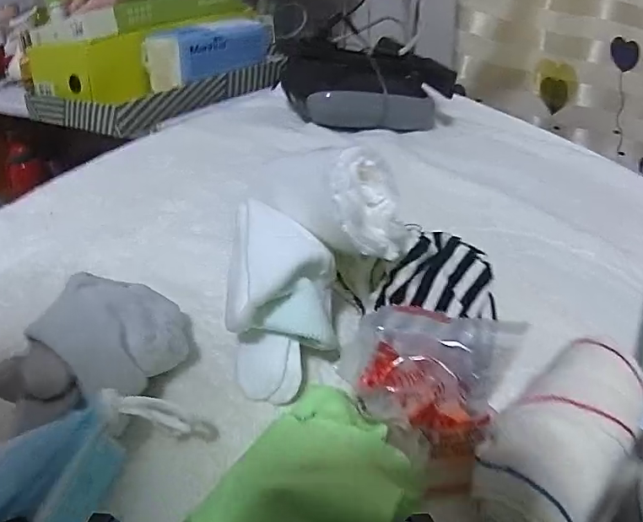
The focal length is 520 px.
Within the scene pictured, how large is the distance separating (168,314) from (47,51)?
50.8 centimetres

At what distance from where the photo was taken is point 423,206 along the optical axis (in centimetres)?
36.1

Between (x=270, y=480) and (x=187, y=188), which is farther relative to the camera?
(x=187, y=188)

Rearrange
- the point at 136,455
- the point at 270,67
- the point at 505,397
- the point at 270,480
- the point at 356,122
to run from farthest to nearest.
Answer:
the point at 270,67 → the point at 356,122 → the point at 505,397 → the point at 136,455 → the point at 270,480

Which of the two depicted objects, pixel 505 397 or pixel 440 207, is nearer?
pixel 505 397

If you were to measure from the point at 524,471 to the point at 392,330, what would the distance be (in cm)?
6.6

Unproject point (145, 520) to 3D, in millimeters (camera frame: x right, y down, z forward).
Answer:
(-62, 90, 158)

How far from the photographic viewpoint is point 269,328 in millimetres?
201

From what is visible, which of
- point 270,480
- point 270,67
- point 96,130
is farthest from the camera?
point 270,67

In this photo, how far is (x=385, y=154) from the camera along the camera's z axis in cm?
43.2

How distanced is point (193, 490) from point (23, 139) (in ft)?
3.322

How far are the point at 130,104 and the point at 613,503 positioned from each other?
0.507 metres

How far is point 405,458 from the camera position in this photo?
175mm

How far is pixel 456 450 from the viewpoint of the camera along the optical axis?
168 millimetres

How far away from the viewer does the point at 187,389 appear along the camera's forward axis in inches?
8.36

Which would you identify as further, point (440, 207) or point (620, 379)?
point (440, 207)

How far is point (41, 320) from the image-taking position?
0.607ft

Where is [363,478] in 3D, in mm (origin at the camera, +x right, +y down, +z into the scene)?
(15, 69, 157)

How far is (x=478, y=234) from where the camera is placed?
1.095ft

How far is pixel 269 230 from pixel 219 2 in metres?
0.540

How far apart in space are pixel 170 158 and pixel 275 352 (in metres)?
0.265

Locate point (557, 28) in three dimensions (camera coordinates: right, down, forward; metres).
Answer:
(0.308, -0.321, 0.584)

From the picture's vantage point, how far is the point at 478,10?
0.585 m
